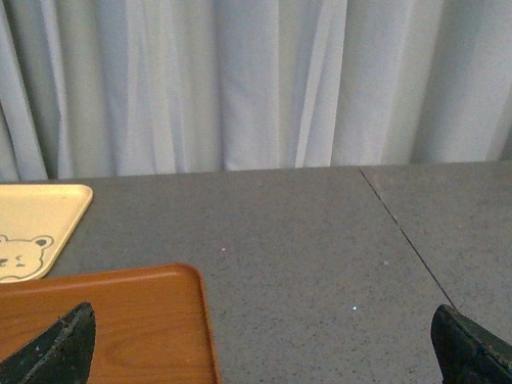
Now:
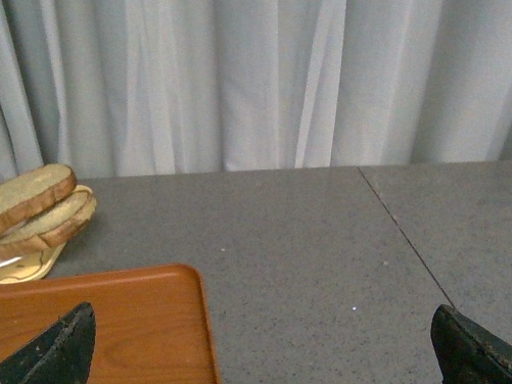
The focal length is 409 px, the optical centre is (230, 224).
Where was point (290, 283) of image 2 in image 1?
[291, 283]
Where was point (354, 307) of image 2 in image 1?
[354, 307]
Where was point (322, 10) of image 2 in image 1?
[323, 10]
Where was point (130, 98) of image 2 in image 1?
[130, 97]
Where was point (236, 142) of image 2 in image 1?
[237, 141]
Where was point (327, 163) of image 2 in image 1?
[328, 163]
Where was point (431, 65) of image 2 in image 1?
[432, 65]
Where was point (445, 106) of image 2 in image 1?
[445, 106]
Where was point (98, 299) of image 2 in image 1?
[98, 299]
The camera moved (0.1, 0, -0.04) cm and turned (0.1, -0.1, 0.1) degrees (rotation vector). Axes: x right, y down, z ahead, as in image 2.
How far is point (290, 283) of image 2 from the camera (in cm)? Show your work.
In image 1: (291, 283)
Lens distortion: small
Corrected for the turn = (291, 283) rotated by (-0.1, 0.1, -0.1) degrees = (292, 284)
Shift in x = 292 - 290 = 2 px, too small to triangulate
Depth ≈ 46.6 cm
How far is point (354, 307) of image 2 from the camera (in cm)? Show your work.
In image 1: (354, 307)
Lens distortion: small
Corrected for the turn = (354, 307) rotated by (-0.1, 0.1, -0.1) degrees = (355, 308)
Shift in x = 355 - 354 = 1 px, too small to triangulate
Depth ≈ 43.3 cm
